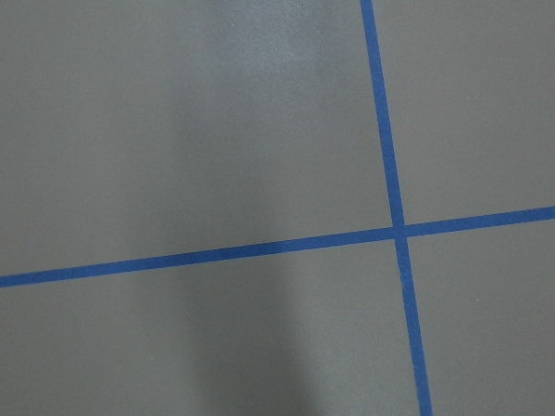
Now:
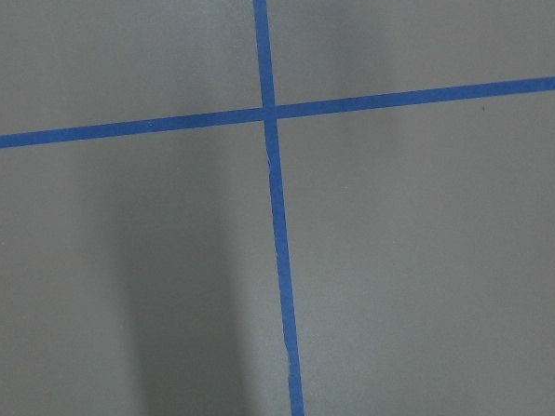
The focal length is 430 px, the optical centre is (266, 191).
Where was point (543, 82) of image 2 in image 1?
out of view
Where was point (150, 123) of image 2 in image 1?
[287, 243]
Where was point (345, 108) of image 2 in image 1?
[470, 225]
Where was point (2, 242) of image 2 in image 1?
[149, 357]
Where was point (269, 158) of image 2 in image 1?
[400, 273]
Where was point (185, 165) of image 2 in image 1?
[321, 281]
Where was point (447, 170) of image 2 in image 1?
out of view
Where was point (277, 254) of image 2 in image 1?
[413, 366]
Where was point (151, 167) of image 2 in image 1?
[288, 283]
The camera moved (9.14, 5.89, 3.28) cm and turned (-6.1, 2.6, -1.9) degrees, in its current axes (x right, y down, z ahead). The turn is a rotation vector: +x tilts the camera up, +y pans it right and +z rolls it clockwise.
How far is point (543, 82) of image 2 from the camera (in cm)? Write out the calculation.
Match in image 1: out of view, so can't triangulate
Depth ≈ 32.4 cm
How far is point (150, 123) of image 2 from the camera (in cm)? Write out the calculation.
Match in image 1: (287, 243)
Lens distortion: small
With the camera's turn undone = (287, 243) rotated by (6.1, -2.6, 1.9) degrees = (266, 197)
Shift in x = 266 - 150 = 116 px
Pixels from centre = 266 - 266 = 0 px
Depth = (focal length · move right - pixels from centre · move ahead) / shift = (430 · 9.14 - 0 · 3.28) / 116 = (3930.2 - 0) / 116 = 3930.2 / 116 = 33.9 cm
